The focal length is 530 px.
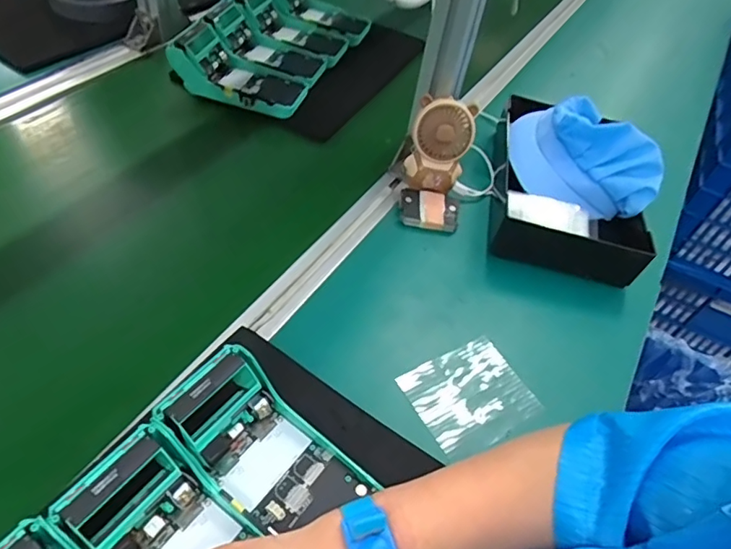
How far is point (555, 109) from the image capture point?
2.087 ft

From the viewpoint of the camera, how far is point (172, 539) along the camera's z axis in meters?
0.347

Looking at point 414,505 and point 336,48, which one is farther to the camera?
point 336,48

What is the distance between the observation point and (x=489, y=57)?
944 millimetres

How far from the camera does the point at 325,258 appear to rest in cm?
54.9

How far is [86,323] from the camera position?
2.306 feet

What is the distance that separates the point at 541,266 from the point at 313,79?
38.6cm

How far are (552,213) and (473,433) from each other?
29.7 centimetres

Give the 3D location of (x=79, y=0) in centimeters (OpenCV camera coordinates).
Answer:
(-41.8, -40.0, 76.9)

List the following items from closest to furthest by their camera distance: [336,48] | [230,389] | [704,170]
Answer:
[230,389] → [336,48] → [704,170]

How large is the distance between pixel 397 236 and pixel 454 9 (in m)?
0.233

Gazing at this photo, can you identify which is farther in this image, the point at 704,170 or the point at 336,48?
the point at 704,170

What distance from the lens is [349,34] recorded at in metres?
0.808

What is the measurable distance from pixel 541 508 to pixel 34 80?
76.2 cm

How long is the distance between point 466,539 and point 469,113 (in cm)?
42.3

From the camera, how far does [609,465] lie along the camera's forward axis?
1.060 feet

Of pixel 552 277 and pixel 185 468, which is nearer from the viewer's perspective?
pixel 185 468

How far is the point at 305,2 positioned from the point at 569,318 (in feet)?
2.152

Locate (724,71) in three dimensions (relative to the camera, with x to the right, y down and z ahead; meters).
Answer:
(0.661, -0.374, 0.970)

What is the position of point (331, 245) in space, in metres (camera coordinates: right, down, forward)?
(-0.036, -0.031, 0.559)

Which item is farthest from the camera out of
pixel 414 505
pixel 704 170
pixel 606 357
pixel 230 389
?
pixel 704 170

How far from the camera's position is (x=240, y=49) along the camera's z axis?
0.742 metres

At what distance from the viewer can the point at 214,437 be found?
14.14 inches
